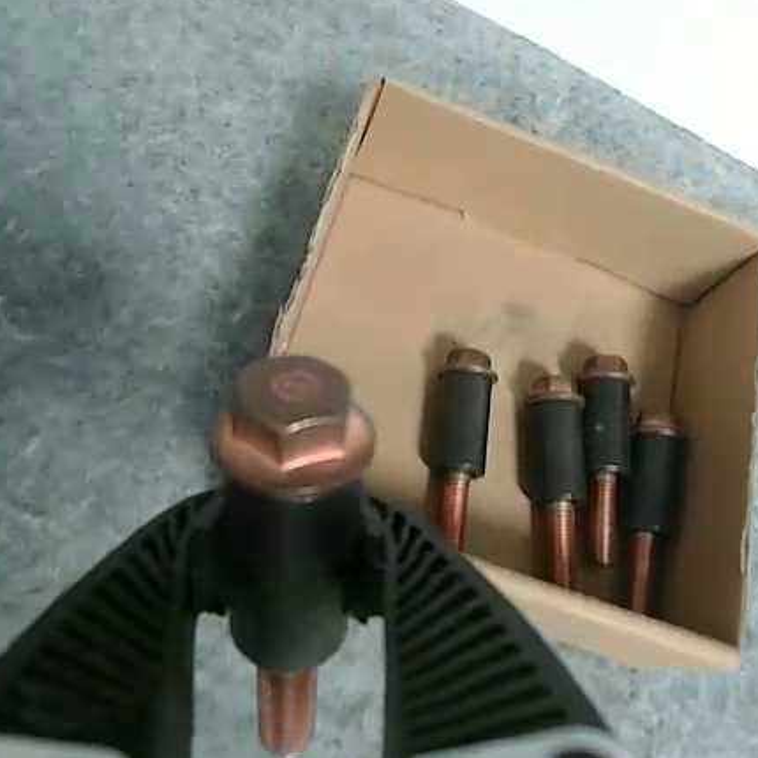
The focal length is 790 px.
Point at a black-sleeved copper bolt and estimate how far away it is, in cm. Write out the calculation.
Position in the image: (605, 381)
Endpoints: (607, 355), (607, 564)
Size in pixels = 564 - 355 = 209 px
True size ≈ 7.5 cm
Distance = focal length · true size / size in pixels = 790 · 7.5 / 209 = 28.3 cm
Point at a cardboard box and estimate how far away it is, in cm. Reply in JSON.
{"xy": [471, 233], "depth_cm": 32.2}
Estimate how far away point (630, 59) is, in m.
0.36
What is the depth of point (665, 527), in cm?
27.3
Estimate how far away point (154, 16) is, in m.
0.33
